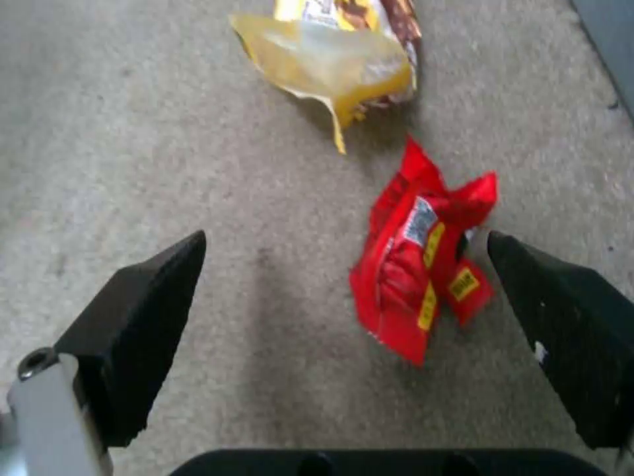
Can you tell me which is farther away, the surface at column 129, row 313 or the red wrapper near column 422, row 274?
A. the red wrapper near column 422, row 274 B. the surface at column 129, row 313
A
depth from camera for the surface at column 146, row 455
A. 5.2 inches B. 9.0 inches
A
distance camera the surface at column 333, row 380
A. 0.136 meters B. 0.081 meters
A
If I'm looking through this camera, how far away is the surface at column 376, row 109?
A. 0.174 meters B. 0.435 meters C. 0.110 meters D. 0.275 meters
A
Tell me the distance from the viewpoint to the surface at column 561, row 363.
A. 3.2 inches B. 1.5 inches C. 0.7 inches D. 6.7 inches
A
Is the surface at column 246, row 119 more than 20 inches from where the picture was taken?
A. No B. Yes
A
